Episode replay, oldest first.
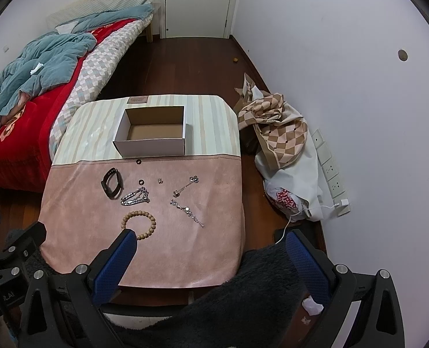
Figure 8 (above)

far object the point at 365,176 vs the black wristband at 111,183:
point at 365,176
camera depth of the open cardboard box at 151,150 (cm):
43.3
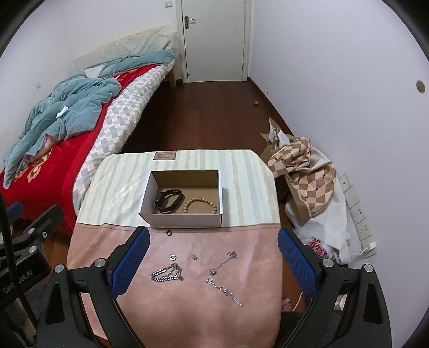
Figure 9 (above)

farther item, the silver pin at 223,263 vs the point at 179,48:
point at 179,48
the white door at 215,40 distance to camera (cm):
157.0
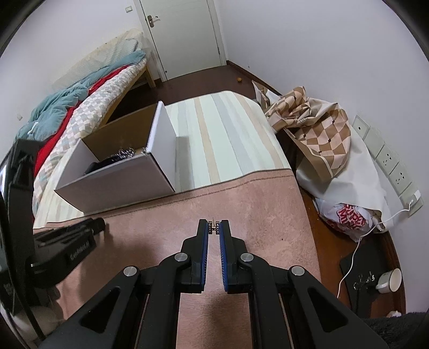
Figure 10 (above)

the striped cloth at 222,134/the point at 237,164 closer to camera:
point at 237,164
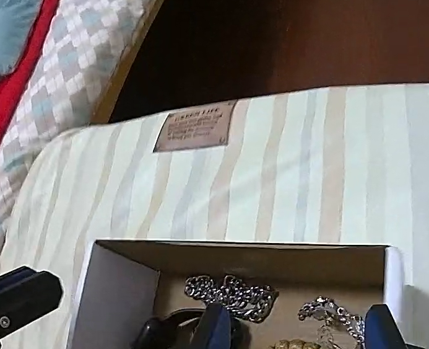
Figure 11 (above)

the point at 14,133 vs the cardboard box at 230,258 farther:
point at 14,133
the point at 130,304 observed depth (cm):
24.8
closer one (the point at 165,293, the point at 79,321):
point at 79,321
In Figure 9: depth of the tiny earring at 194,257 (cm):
34.1
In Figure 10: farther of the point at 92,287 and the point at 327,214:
point at 327,214
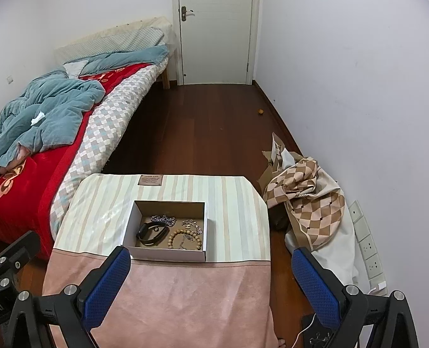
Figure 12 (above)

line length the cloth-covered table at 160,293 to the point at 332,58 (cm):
120.9
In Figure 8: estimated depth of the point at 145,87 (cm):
126.0
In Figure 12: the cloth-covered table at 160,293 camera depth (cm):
35.1
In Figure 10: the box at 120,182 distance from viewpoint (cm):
17.0
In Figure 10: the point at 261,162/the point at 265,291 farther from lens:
point at 261,162
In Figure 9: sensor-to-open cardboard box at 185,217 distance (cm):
34.1
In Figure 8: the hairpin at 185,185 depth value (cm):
43.1
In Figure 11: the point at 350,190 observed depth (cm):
23.5
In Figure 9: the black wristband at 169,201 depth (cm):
42.7
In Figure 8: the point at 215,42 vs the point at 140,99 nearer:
point at 140,99
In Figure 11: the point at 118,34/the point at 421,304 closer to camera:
point at 421,304
